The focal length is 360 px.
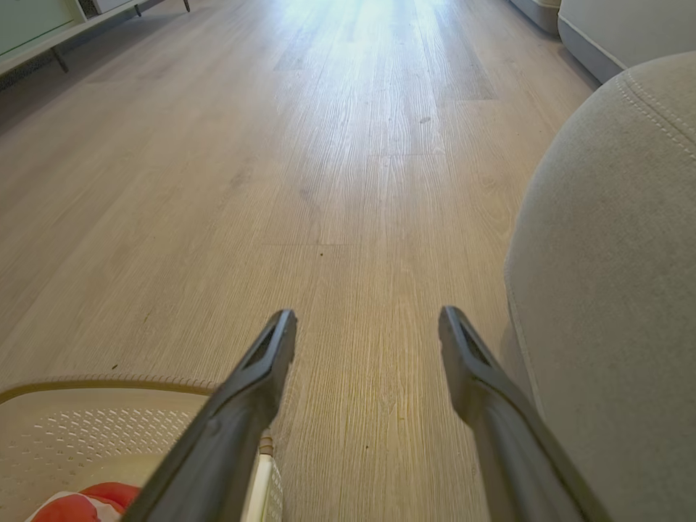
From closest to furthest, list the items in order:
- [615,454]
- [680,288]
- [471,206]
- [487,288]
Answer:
[680,288] → [615,454] → [487,288] → [471,206]

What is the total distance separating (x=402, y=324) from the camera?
523 mm

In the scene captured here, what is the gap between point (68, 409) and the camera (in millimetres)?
334

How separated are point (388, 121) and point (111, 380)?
2.869ft

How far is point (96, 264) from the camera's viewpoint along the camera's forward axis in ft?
2.240

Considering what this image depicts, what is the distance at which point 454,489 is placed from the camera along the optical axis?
1.230 feet

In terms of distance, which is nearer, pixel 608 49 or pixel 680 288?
pixel 680 288

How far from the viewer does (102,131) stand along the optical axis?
110.1 cm

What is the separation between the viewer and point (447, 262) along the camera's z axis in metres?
0.598

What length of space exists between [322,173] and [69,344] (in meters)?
0.561

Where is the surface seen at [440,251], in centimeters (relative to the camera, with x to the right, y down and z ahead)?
(16.2, -1.5, 61.7)

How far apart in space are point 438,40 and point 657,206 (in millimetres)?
1516

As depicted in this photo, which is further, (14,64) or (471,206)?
(14,64)

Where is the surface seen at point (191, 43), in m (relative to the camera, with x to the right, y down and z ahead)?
(-0.735, -1.024, 1.694)

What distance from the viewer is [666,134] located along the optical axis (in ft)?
0.647

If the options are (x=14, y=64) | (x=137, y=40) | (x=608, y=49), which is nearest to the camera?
(x=608, y=49)

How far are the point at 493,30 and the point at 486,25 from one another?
75 mm

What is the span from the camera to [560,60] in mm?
1170

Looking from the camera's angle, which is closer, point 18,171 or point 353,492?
point 353,492

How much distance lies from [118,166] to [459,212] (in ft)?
2.811

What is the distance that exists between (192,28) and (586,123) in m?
2.215

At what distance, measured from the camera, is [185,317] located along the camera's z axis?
0.574 metres

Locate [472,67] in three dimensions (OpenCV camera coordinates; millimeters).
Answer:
(423, -657, 1189)
